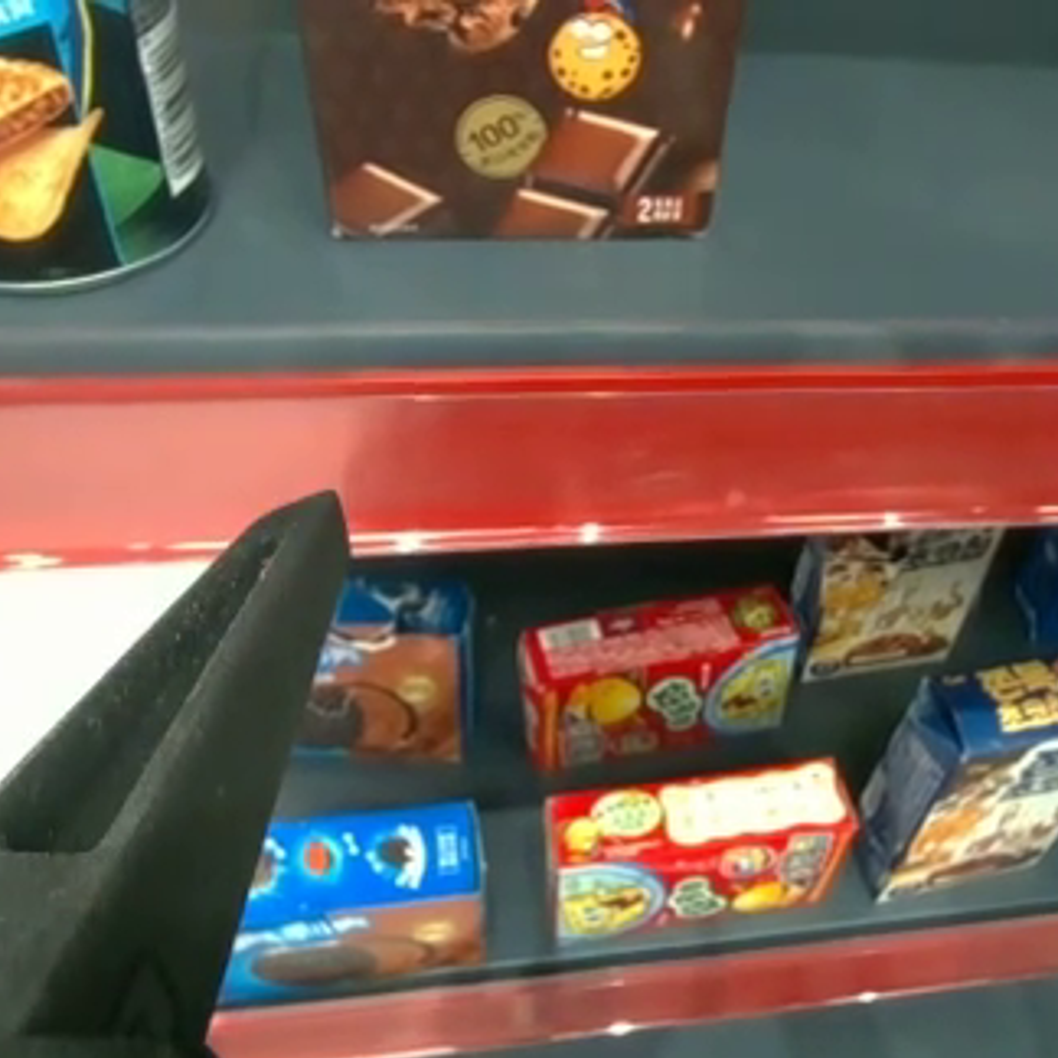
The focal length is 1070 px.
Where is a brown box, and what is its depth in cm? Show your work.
Position in the image: (520, 115)
Edges: (318, 119), (723, 119)
Apparent size = 723 − 318 = 405 px
Actual size ≈ 8.6 cm
Depth = focal length × actual size ÷ apparent size = 1070 × 8.6 ÷ 405 = 22.7 cm
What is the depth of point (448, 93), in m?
0.219
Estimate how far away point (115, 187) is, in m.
0.213
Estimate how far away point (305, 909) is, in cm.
47.0
